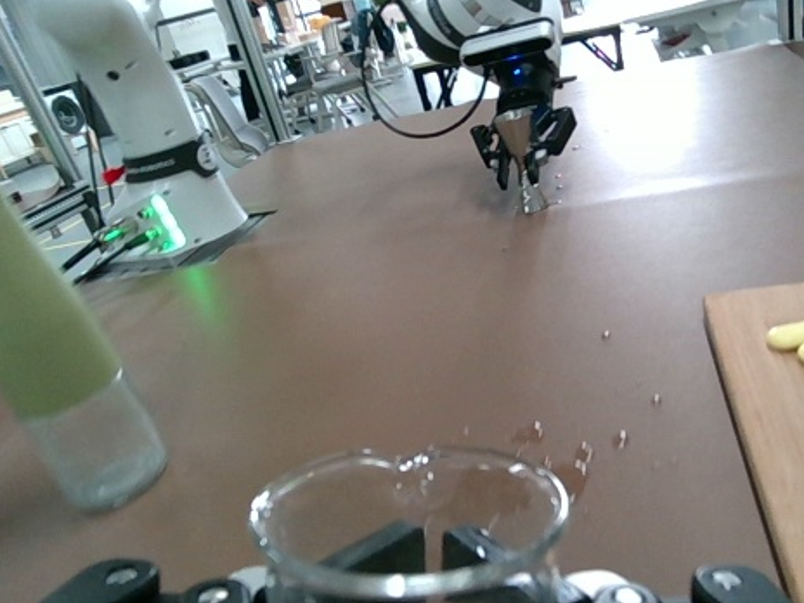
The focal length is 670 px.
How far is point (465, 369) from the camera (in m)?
0.534
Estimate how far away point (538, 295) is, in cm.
61.9
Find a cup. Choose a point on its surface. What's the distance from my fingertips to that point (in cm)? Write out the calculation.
Where the fingertips would meet: at (442, 536), depth ~ 16.4 cm
Cup: at (425, 518), depth ~ 14.1 cm
Forward = object depth - fingertip depth = 14.1 - 16.4 = -2.3 cm
Right of the fingertips ~ -0.2 cm
Down from the fingertips ~ -1.2 cm
Total distance = sqrt(forward**2 + right**2 + down**2) = sqrt((-2.3)**2 + (-0.2)**2 + (-1.2)**2) = 2.6 cm
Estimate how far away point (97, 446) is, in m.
0.462
